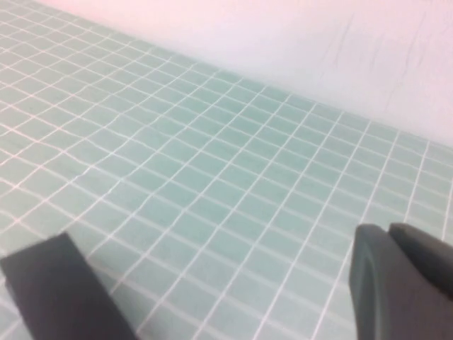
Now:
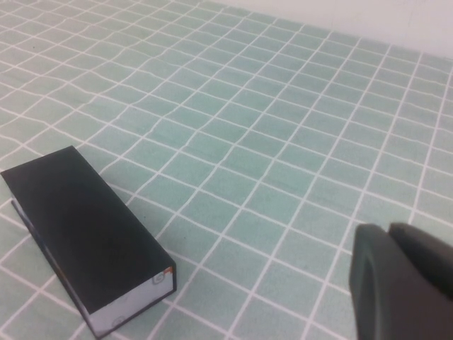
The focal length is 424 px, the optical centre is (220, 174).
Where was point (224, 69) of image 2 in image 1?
[213, 142]
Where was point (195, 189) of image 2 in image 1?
[179, 275]
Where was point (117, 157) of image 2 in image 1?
[106, 236]
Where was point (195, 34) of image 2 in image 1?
[187, 100]
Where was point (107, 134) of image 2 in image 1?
[98, 211]
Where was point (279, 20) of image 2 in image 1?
[266, 89]
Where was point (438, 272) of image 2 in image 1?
on the gripper
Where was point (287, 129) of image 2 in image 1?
[268, 211]
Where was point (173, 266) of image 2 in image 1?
out of view
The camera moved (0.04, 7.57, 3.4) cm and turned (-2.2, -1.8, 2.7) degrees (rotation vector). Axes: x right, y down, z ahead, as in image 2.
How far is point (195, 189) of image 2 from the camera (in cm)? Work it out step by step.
Match in image 1: (179, 275)
Lens distortion: small
Corrected for the turn = (179, 275) rotated by (2.2, 1.8, -2.7) degrees = (197, 259)
Disparity in y = 259 - 189 = 70 px
Pixels from centre = 259 - 174 = 85 px
Depth = (focal length * move down - pixels from centre * move ahead) / disparity = (424 * 7.57 - 85 * 3.4) / 70 = (3209.68 - 289) / 70 = 2920.68 / 70 = 41.7 cm
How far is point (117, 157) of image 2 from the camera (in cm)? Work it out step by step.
Match in image 1: (106, 236)
Lens distortion: small
Corrected for the turn = (106, 236) rotated by (2.2, 1.8, -2.7) degrees = (123, 224)
Disparity in y = 224 - 157 = 67 px
Pixels from centre = 224 - 174 = 50 px
Depth = (focal length * move down - pixels from centre * move ahead) / disparity = (424 * 7.57 - 50 * 3.4) / 67 = (3209.68 - 170) / 67 = 3039.68 / 67 = 45.4 cm
